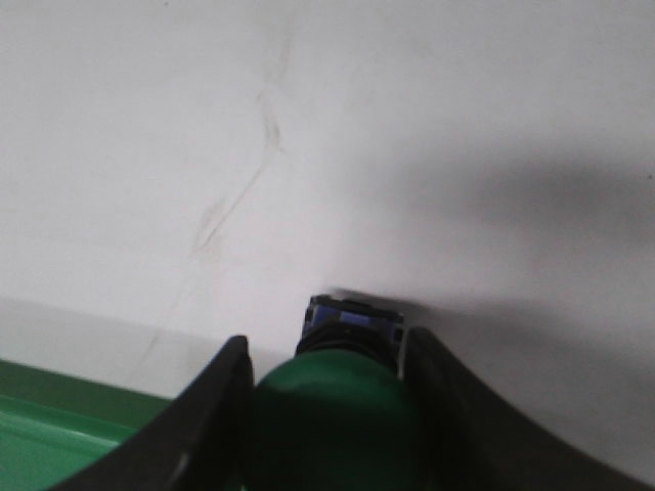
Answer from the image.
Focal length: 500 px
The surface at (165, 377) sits 0.185 metres from the camera.
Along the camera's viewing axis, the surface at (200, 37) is 0.183 metres out.
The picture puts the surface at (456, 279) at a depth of 0.171 metres.
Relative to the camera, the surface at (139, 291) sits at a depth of 0.188 metres.
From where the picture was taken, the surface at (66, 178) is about 0.192 metres away.
